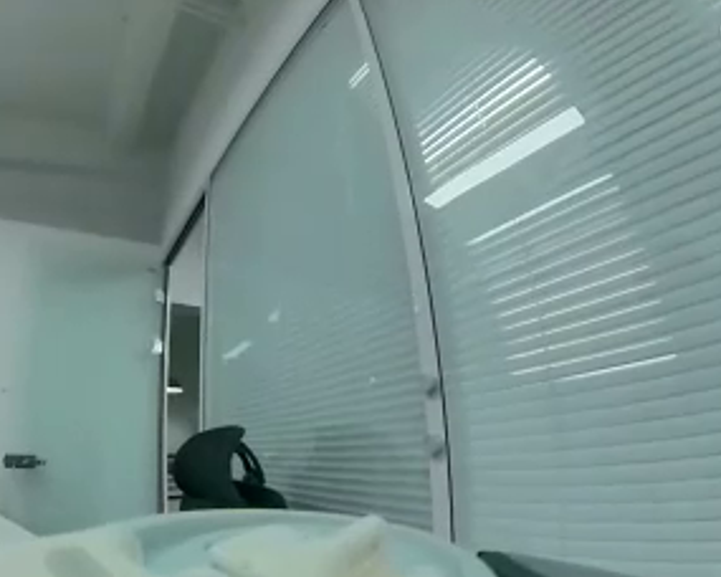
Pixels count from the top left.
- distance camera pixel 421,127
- 29.3 inches.
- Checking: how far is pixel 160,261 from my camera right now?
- 92.9 inches.
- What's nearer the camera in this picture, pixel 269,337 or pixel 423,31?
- Pixel 423,31.
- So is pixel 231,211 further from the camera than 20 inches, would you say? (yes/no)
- Yes.
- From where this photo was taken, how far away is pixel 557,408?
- 17.9 inches.
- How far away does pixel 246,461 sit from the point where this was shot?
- 29.9 inches.
